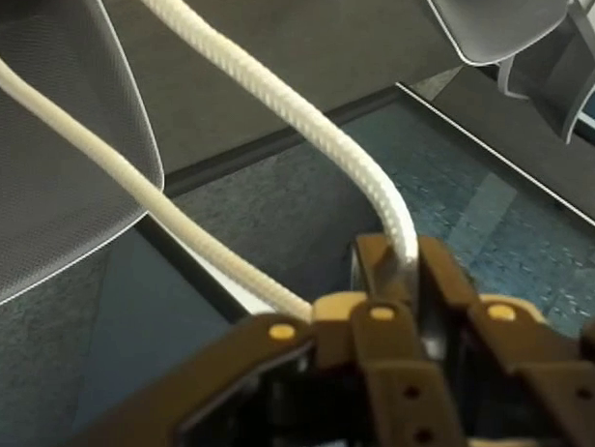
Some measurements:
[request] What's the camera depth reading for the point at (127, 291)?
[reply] Approx. 2.99 metres
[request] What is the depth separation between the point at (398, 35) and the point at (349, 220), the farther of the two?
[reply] Approx. 0.94 metres
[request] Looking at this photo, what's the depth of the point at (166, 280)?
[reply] Approx. 2.72 metres
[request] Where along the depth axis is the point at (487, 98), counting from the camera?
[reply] Approx. 4.53 metres
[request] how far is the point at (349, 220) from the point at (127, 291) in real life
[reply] Approx. 2.14 metres
